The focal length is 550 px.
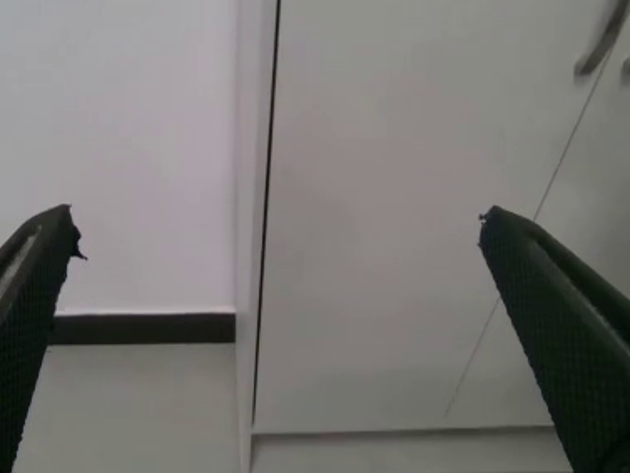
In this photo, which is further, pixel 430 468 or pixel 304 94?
pixel 430 468

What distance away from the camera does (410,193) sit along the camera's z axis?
16.70 inches

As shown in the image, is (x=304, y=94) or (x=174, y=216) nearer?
(x=304, y=94)

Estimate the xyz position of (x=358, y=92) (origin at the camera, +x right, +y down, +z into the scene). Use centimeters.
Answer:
(2.5, -9.3, 36.4)

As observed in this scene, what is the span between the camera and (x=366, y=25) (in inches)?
13.28

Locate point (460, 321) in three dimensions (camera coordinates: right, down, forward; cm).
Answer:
(13.1, 8.0, 53.2)

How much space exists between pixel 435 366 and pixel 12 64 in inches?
21.17

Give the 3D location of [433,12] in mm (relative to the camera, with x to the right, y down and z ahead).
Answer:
(69, -135, 343)

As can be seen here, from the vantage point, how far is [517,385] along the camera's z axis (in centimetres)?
62.5

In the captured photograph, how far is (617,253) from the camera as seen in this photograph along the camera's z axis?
1.648 feet

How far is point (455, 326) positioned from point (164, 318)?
423mm

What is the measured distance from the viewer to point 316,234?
43.1cm

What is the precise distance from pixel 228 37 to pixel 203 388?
0.47m

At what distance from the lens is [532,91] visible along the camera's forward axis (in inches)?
15.39

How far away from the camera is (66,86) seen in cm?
55.6

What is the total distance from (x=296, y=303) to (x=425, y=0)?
0.26 m

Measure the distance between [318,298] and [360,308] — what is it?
43mm

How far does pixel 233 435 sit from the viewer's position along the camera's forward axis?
721 mm

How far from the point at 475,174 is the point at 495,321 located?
178 millimetres

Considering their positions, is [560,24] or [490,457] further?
[490,457]

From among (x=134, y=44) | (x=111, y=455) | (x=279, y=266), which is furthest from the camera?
(x=111, y=455)

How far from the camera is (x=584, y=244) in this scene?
19.27 inches

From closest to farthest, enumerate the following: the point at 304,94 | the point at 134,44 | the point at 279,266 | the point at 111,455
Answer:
the point at 304,94, the point at 279,266, the point at 134,44, the point at 111,455
